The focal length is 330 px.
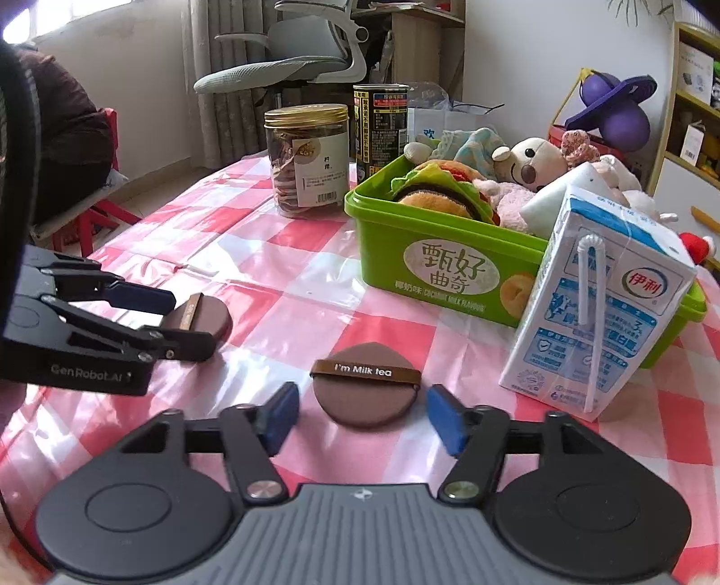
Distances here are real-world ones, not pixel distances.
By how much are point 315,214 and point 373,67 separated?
3.372 ft

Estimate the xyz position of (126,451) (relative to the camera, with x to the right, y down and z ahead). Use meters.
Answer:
(-0.058, 0.034, 0.062)

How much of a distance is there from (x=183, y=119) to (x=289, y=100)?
21.20 inches

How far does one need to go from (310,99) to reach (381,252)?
1.604 meters

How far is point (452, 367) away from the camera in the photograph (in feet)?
0.588

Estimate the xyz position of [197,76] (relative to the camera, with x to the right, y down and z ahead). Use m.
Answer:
(-0.726, -1.037, 1.070)

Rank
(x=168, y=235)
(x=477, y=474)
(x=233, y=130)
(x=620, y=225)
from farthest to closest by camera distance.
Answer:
(x=233, y=130), (x=168, y=235), (x=620, y=225), (x=477, y=474)

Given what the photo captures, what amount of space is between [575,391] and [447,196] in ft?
0.430

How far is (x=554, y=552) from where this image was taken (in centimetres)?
3.6

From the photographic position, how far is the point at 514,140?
3.516 feet

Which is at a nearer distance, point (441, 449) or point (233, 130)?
point (441, 449)

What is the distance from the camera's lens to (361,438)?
150 millimetres

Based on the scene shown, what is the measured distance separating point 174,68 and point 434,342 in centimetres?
171.5

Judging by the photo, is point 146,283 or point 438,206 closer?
point 438,206

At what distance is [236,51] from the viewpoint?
1.090 meters

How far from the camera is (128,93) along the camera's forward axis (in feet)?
3.256

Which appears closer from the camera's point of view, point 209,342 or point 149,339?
point 149,339

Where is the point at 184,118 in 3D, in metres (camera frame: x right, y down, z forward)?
(-0.873, -0.953, 1.272)

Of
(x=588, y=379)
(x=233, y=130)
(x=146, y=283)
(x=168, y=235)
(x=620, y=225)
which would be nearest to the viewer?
(x=620, y=225)

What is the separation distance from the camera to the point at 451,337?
0.197m

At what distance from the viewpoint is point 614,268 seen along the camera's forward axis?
0.102 meters

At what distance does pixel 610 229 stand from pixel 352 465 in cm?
14.4

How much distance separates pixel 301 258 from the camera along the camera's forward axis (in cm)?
26.7
